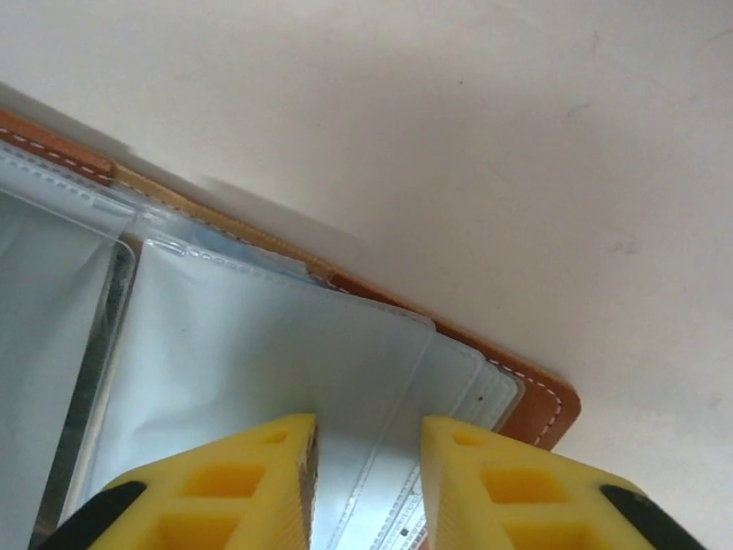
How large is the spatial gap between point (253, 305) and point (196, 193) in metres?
0.02

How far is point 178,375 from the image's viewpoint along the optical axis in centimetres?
9.1

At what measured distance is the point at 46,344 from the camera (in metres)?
0.09

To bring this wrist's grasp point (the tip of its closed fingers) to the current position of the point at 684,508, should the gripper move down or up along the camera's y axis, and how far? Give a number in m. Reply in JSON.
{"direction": "down", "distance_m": 0.020}

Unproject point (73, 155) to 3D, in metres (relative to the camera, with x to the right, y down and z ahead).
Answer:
(-0.053, -0.022, 0.081)

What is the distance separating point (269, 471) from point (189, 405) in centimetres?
3.4

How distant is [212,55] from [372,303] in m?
0.05

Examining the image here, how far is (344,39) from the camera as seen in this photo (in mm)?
75

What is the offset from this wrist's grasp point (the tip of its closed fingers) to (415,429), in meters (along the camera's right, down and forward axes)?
(0.009, -0.002, -0.001)

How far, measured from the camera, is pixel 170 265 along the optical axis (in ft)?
0.28

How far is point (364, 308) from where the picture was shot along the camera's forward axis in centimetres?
8.6

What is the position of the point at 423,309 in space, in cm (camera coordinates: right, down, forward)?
(1.2, 0.7, 9.0)

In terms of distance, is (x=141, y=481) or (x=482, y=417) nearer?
(x=141, y=481)

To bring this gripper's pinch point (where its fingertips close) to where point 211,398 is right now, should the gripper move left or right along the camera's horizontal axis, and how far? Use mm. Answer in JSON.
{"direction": "left", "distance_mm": 33}

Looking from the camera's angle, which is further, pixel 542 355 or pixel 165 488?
pixel 542 355

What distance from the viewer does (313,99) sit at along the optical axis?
78 millimetres

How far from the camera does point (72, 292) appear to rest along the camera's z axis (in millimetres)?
88

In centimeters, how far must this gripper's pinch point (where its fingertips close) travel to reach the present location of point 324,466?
1.2

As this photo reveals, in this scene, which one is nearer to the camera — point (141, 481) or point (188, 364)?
point (141, 481)

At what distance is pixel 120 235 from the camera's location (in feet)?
0.27

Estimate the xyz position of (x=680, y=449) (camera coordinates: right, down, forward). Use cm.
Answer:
(7.0, 3.9, 9.8)

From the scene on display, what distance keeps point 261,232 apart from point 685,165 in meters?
0.08

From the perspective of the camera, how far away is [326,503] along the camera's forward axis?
0.10 meters

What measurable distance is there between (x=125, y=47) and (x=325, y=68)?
3.4 cm
